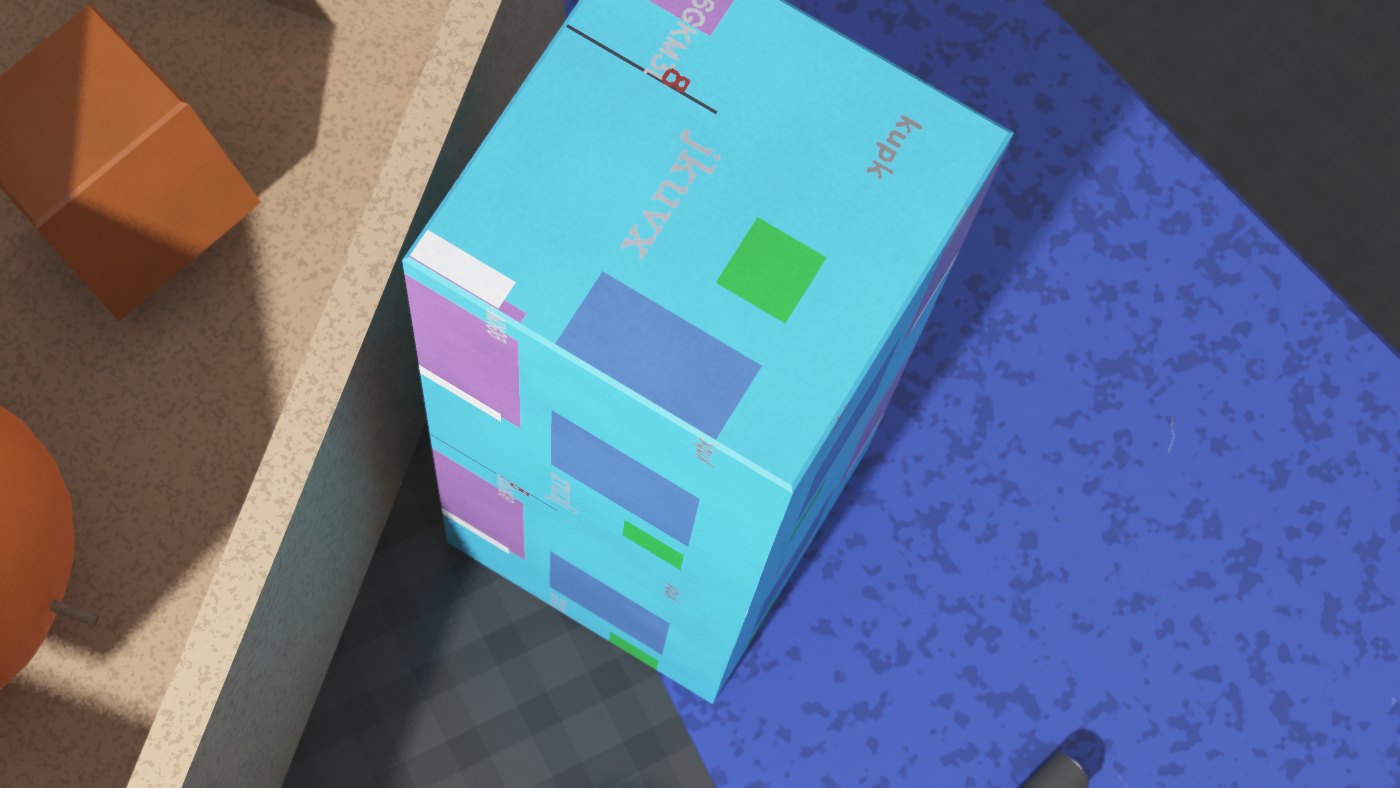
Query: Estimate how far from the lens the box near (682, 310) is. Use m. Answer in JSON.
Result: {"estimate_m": 0.412}
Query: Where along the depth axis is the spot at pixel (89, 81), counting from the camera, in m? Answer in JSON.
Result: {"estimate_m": 0.575}
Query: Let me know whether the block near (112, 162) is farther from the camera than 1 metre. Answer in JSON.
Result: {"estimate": false}
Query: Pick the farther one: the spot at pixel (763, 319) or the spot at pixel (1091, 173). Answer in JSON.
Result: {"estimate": "spot at pixel (1091, 173)"}
